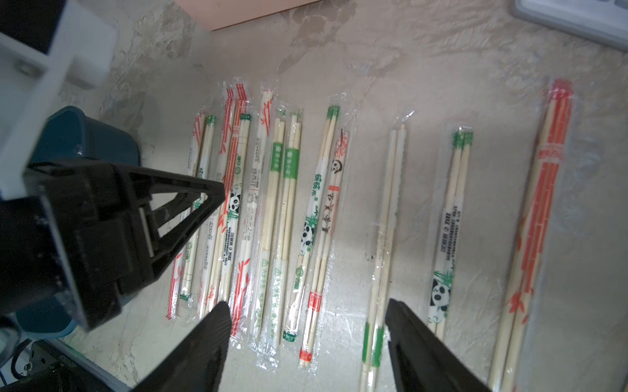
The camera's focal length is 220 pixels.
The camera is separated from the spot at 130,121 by 33 centimetres.
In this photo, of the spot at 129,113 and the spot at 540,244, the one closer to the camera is the spot at 540,244.
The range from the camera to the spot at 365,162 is 19 centimetres.
